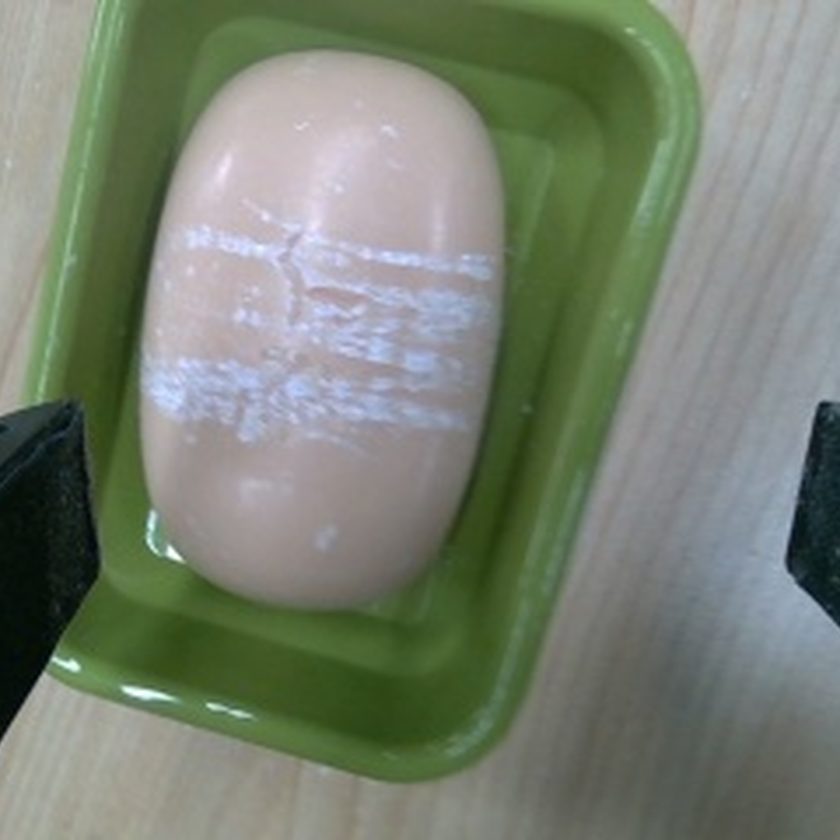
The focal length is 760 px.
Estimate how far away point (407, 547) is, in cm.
12.4
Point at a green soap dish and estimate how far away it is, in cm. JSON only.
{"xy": [376, 691], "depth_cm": 14.4}
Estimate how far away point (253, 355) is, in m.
0.117
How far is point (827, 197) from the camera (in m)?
0.140
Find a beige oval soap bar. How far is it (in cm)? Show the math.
Pixel: (320, 323)
Endpoints: (278, 603), (362, 57)
Size in pixels = √((362 - 278)² + (603 - 57)²) = 552 px
Actual size ≈ 8.8 cm
Depth = focal length · actual size / size in pixels = 760 · 8.8 / 552 = 12.1 cm
